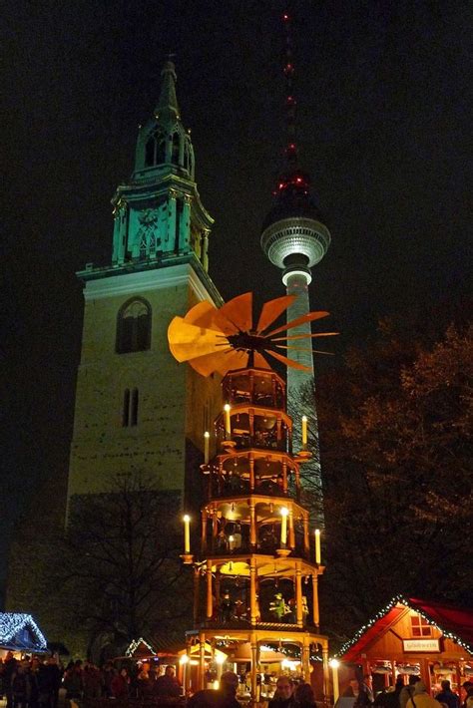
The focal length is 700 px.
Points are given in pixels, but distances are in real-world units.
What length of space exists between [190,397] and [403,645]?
97.3ft

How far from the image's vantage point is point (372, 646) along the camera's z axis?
15.2 meters

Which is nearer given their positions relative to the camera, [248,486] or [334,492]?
[248,486]

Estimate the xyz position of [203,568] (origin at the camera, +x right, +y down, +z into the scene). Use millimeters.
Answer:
(-619, 3980, 13047)

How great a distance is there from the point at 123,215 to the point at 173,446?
63.9ft

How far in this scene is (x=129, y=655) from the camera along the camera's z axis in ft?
84.7

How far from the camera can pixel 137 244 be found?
50.7 metres

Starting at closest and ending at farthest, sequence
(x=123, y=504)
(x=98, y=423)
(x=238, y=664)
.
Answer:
(x=238, y=664) → (x=123, y=504) → (x=98, y=423)

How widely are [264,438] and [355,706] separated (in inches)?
202

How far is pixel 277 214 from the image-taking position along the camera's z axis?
6750 cm

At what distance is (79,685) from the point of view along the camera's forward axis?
1858 centimetres

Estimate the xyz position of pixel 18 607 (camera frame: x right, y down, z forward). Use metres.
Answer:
(-12.22, 14.23, 39.50)

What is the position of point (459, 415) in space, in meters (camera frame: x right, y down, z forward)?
(5.92, 1.63, 18.72)

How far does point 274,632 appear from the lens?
38.8ft

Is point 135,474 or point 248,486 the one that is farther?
point 135,474

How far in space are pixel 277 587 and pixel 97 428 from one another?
102ft

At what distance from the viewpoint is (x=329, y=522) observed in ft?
76.5

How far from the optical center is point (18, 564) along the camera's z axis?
135 ft

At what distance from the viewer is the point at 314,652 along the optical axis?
695 inches

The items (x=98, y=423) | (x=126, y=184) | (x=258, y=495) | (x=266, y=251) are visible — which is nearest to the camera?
(x=258, y=495)

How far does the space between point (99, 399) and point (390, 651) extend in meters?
33.1

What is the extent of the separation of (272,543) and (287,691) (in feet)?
15.9

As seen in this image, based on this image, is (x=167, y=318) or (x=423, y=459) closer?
(x=423, y=459)
